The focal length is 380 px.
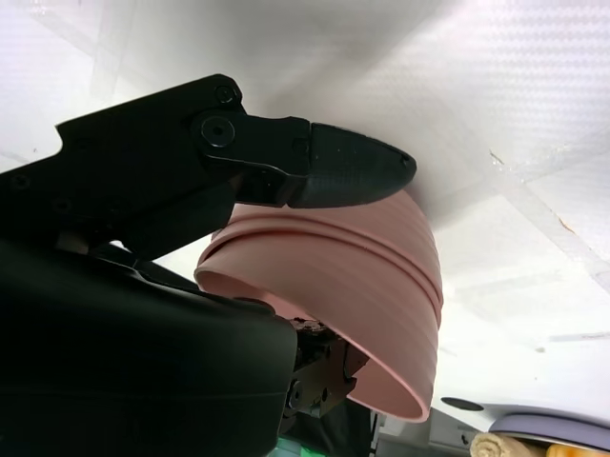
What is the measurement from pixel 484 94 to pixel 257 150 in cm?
10.6

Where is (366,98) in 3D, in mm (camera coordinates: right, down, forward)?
(26, -59, 166)

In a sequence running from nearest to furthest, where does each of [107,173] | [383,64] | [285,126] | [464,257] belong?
1. [107,173]
2. [285,126]
3. [383,64]
4. [464,257]

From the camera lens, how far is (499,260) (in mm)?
231

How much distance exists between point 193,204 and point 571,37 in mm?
130

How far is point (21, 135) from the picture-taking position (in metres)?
0.277

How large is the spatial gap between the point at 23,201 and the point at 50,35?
17.3cm

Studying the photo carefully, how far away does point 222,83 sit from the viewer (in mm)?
94

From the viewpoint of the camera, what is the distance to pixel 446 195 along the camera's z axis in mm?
202

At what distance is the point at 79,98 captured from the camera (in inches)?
8.81

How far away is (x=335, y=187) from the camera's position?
101 mm

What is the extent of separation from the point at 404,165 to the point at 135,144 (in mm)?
77

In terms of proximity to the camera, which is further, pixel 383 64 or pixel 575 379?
pixel 575 379

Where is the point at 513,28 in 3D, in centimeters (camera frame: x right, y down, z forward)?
(6.8, -6.8, 12.4)

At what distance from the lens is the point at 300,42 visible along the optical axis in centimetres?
15.4

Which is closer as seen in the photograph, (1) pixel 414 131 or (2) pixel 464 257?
(1) pixel 414 131

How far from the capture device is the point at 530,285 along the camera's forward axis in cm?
24.2

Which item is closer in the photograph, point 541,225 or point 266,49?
point 266,49

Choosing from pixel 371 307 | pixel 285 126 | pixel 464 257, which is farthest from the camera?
pixel 464 257

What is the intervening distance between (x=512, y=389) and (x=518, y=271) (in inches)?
9.70

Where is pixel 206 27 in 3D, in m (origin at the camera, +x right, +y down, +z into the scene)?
(-0.044, -0.088, 0.160)

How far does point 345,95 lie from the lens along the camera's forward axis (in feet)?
0.553

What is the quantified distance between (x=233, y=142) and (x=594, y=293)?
0.811 ft
